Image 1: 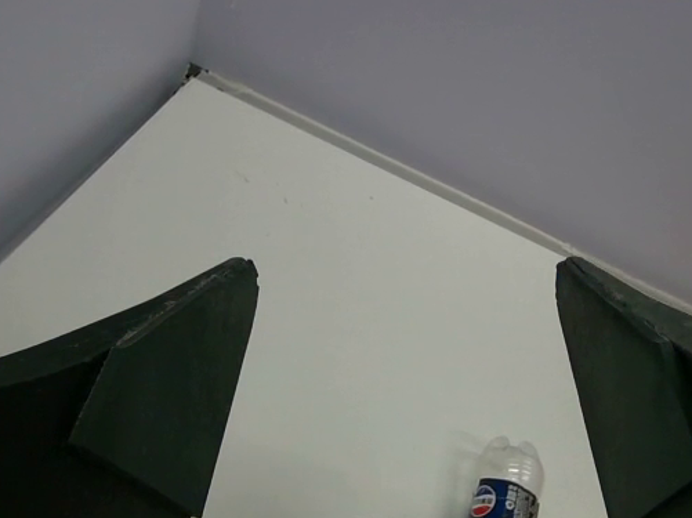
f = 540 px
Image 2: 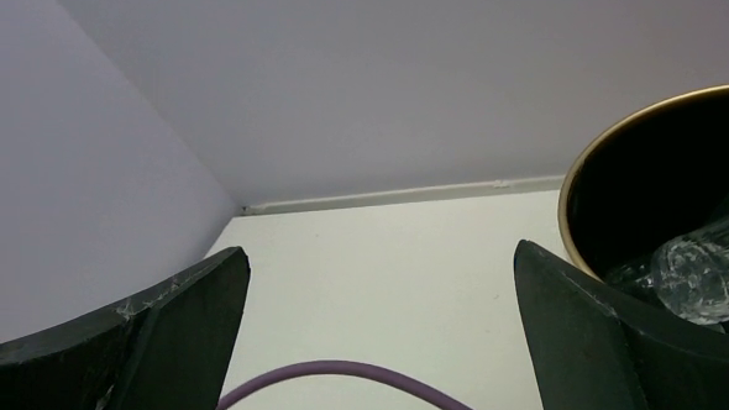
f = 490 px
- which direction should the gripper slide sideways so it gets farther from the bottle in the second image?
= left
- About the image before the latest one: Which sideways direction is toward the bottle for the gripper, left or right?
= right
